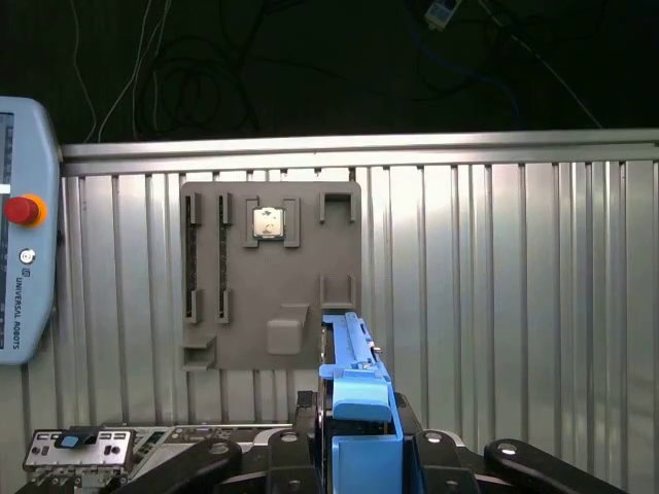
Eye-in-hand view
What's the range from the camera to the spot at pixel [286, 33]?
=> 1292 millimetres
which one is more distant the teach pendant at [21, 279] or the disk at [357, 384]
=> The teach pendant
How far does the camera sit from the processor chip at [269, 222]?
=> 458 millimetres
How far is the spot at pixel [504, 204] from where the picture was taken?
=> 479 millimetres
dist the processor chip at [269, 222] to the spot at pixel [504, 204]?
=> 275 millimetres
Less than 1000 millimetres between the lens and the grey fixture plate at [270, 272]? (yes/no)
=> Yes
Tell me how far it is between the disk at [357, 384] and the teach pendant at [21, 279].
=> 473 millimetres
